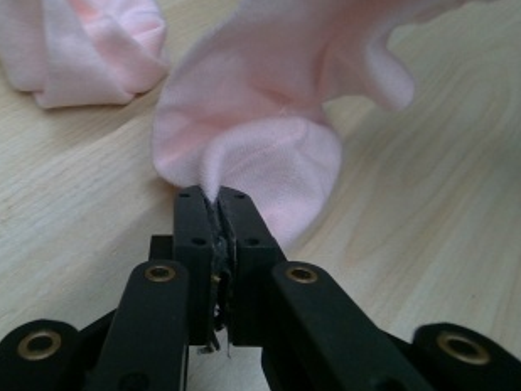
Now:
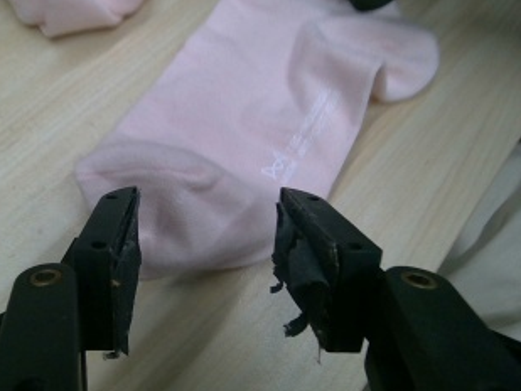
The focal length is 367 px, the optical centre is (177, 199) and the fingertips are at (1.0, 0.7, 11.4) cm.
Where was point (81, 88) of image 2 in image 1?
[78, 174]
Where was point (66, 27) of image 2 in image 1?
[67, 100]
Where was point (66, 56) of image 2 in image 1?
[62, 132]
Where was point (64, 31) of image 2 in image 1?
[65, 104]
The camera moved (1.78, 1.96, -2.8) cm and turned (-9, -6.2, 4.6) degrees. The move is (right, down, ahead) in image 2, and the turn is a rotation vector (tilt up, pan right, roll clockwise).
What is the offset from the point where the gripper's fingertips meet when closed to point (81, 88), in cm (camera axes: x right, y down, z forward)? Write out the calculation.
In image 1: (78, 174)
Lens distortion: small
With the camera's turn undone = (78, 174) rotated by (9, 6.2, -4.6) degrees = (114, 123)
Parallax in y = 123 - 88 = 35 px
Pixels from centre = 123 - 199 = -76 px
Depth = (focal length * move down - pixels from centre * move ahead) / parallax = (367 * 1.96 - (-76) * (-2.8)) / 35 = (719.32 - 212.8) / 35 = 506.52 / 35 = 14.5 cm
Right of the camera = (x - centre x) * depth / focal length = (81 - 177) * 14.5 / 367 = -3.8 cm
Down from the camera = (y - centre y) * depth / focal length = (88 - 199) * 14.5 / 367 = -4.4 cm
Offset = (right, down, depth) - fingertips = (-3.8, -4.4, 14.5) - (1.0, 0.7, 11.4) = (-4.8, -5.1, 3.1) cm
Would closing now pinch that exact spot? no
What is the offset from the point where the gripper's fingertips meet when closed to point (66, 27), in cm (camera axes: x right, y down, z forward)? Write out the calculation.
In image 1: (67, 100)
Lens distortion: small
With the camera's turn undone = (67, 100) rotated by (9, 6.2, -4.6) degrees = (94, 47)
Parallax in x = 94 - 66 = 28 px
Pixels from centre = 94 - 177 = -83 px
Depth = (focal length * move right - pixels from centre * move ahead) / parallax = (367 * 1.78 - (-83) * (-2.8)) / 28 = (653.26 - 232.4) / 28 = 420.86 / 28 = 15.0 cm
Right of the camera = (x - centre x) * depth / focal length = (66 - 177) * 15.0 / 367 = -4.5 cm
Down from the camera = (y - centre y) * depth / focal length = (27 - 199) * 15.0 / 367 = -7.0 cm
Offset = (right, down, depth) - fingertips = (-4.5, -7.0, 15.0) - (1.0, 0.7, 11.4) = (-5.5, -7.7, 3.6) cm
Would closing now pinch that exact spot? no
